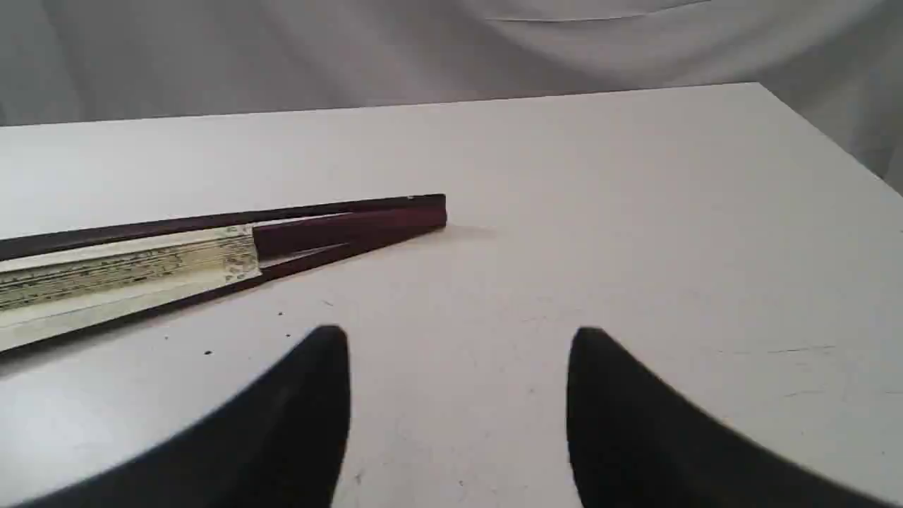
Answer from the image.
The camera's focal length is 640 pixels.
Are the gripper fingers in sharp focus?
No, the dark fingers in the foreground look blurry.
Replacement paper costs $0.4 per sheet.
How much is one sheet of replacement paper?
$0.4 per sheet
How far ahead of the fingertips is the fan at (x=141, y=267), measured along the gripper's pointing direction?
0.300 metres
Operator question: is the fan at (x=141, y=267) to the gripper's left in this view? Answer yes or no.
yes
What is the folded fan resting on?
A white tabletop
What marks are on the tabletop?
Small dark specks and faint scratches
